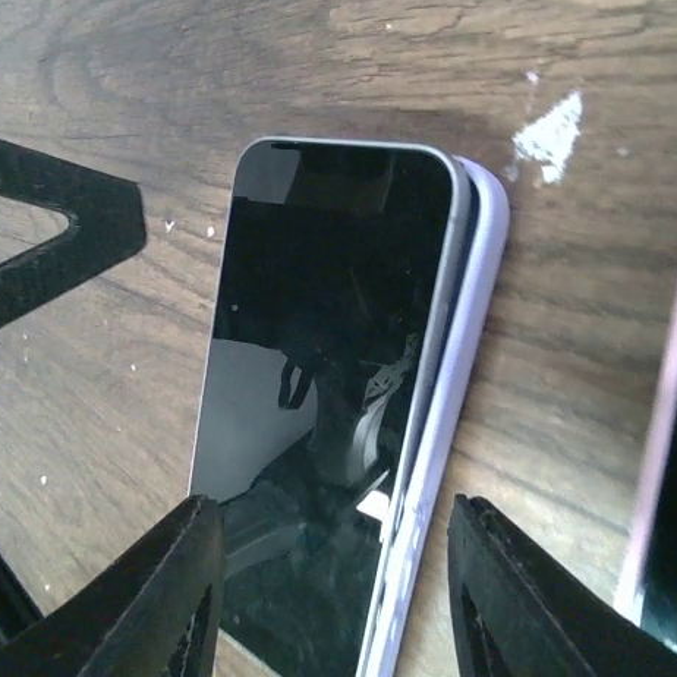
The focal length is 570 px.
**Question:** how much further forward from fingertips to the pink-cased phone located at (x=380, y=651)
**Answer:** 0.022 meters

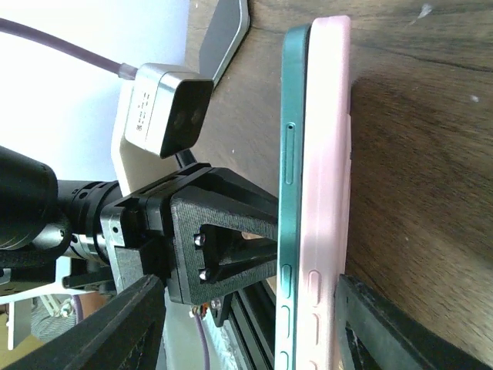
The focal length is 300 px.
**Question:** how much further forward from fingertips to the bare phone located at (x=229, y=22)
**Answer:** 0.247 meters

